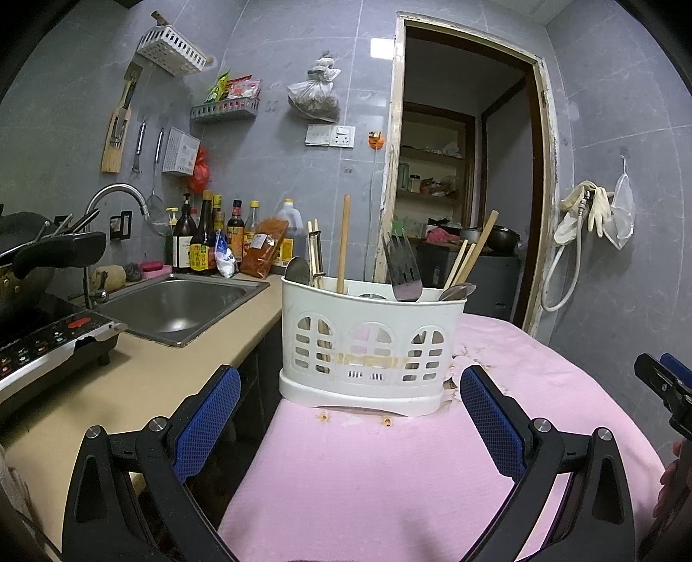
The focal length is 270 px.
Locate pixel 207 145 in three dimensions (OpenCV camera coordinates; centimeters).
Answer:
(-56.7, -59.4, 84.4)

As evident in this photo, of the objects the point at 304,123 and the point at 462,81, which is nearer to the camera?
the point at 304,123

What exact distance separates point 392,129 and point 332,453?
97.3 cm

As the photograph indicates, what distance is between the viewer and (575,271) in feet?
2.52

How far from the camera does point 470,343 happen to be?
0.45m

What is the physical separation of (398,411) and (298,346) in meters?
0.12

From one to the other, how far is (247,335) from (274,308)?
0.15m

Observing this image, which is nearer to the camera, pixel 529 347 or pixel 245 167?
pixel 529 347

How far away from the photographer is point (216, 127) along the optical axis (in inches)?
32.43

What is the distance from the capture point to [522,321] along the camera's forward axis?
102.7 centimetres

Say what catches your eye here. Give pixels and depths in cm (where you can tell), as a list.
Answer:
- induction stove (48, 345)
- beige counter (143, 375): 23.8 cm
- metal spatula (402, 270): 21.6 cm
- pink cloth (379, 475): 17.4 cm
- steel sink (181, 307): 69.1 cm
- white plastic utensil caddy (367, 350): 24.0 cm

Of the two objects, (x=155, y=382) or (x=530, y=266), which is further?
(x=530, y=266)

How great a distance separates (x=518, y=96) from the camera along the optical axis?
1109 millimetres

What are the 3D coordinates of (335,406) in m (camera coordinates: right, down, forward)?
(-0.013, 0.121, 0.262)

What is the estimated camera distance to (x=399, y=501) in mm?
148

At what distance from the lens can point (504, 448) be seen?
0.06 m

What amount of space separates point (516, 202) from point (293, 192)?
133.7 centimetres

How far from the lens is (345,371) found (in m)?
0.25
